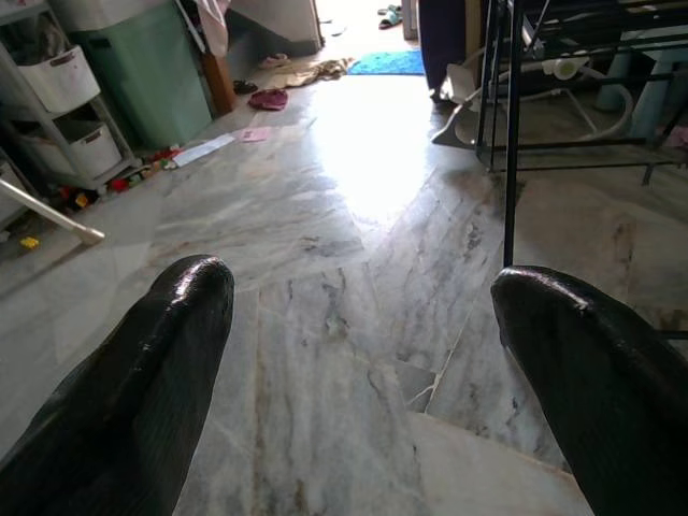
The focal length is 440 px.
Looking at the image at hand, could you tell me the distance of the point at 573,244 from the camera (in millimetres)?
1106

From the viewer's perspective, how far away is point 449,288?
1.06m

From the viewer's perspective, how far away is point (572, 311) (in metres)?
0.07

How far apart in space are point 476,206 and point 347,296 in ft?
1.59

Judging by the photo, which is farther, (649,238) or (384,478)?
(649,238)

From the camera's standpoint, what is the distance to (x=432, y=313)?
1.01 m

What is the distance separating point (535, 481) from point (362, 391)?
34.1cm

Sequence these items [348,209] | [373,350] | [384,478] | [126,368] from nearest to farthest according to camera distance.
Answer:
[126,368]
[384,478]
[373,350]
[348,209]

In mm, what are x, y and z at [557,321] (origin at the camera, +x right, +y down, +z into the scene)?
(38, 12, 80)

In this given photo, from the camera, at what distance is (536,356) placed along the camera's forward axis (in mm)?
88

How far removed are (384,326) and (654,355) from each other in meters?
0.95

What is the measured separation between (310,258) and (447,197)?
18.16 inches

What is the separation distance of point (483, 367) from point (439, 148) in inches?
35.07

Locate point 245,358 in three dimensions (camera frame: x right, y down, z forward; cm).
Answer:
(-23.3, 23.1, 99.5)

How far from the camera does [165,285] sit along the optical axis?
3.16 inches

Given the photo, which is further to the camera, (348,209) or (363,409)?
(348,209)

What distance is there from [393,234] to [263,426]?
0.62m

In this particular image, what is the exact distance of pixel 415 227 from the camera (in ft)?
4.10

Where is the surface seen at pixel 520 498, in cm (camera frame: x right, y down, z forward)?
(28.0, 39.3, 70.9)

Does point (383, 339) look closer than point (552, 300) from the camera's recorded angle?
No

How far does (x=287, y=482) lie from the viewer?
78.2 cm

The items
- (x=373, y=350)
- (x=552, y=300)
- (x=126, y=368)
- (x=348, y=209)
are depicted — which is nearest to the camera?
(x=126, y=368)

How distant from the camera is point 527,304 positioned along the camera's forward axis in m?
0.09
